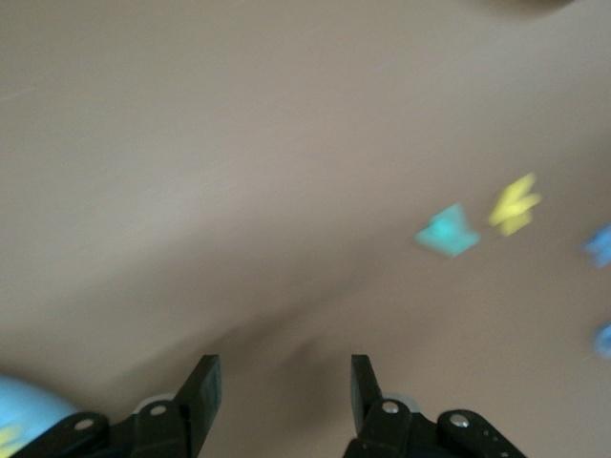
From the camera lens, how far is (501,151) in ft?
0.895

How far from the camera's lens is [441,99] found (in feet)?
0.852

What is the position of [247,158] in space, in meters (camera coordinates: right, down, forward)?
(-0.037, -0.045, 0.226)

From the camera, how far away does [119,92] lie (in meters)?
0.208

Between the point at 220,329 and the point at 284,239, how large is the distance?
0.067m

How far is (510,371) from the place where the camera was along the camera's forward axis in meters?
0.274

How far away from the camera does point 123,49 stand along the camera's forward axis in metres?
0.208

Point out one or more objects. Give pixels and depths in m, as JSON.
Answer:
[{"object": "blue plate", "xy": [23, 405], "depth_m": 0.183}]

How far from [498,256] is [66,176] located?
0.940 ft

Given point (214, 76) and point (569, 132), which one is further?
point (569, 132)

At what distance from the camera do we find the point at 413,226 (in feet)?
0.833

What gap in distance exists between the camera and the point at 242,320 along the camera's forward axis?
225mm

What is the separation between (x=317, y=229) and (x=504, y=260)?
0.480ft

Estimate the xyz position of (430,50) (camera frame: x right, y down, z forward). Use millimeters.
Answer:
(85, -128, 257)

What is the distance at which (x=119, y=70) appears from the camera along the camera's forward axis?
20.8cm

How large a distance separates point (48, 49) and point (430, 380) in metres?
0.309

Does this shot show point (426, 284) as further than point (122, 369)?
Yes
